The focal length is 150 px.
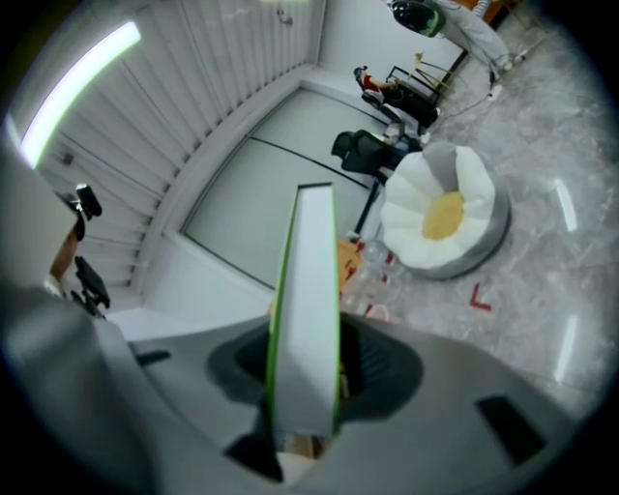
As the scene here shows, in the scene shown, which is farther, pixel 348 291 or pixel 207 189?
pixel 207 189

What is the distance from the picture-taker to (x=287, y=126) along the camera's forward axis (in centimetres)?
185.3

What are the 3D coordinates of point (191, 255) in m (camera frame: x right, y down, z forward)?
(-1.322, 0.129, 1.326)

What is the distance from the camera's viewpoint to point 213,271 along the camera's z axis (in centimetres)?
132.2

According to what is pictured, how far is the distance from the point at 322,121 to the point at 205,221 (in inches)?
89.60

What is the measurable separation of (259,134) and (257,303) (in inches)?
89.69

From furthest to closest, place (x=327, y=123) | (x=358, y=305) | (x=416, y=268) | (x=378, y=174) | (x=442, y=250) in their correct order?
(x=327, y=123) → (x=378, y=174) → (x=358, y=305) → (x=416, y=268) → (x=442, y=250)

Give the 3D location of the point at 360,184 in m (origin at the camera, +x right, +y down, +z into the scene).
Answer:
(0.622, -0.782, 1.771)

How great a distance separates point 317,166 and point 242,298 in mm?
1788

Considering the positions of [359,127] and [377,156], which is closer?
[377,156]

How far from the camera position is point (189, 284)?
1.274 metres

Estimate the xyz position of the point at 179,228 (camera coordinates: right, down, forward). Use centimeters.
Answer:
(-174.4, -20.1, 150.8)

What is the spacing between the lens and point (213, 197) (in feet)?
5.345

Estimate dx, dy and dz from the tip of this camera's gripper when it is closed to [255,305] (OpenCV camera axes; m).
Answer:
(-0.547, 0.553, 1.198)

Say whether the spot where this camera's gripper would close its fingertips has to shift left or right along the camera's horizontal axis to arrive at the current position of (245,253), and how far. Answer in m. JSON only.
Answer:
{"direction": "left", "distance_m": 0.760}

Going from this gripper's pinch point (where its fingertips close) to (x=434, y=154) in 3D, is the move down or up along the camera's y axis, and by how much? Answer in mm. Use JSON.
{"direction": "up", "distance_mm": 584}

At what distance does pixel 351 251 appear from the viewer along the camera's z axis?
4.513 feet

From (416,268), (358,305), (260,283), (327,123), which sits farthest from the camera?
(327,123)

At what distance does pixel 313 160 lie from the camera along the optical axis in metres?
1.783

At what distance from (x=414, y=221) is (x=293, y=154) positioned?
1.690 meters

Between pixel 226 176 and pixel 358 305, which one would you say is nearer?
pixel 358 305

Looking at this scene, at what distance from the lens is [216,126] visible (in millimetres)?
1456

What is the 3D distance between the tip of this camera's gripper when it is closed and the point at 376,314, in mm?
1077

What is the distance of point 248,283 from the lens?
1.324 m

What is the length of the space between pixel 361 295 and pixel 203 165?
2279 millimetres

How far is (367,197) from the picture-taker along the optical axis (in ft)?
5.776

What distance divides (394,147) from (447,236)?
0.866m
